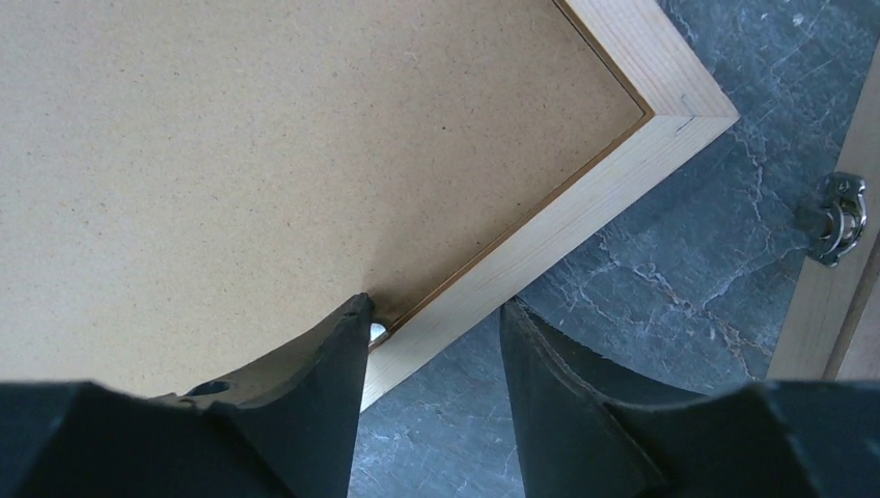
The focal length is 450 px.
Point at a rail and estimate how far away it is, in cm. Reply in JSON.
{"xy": [582, 197], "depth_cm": 13.5}
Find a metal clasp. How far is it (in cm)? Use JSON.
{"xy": [834, 212], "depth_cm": 12.0}
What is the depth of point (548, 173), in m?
0.137
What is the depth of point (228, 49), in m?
0.135
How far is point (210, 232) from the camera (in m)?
0.156
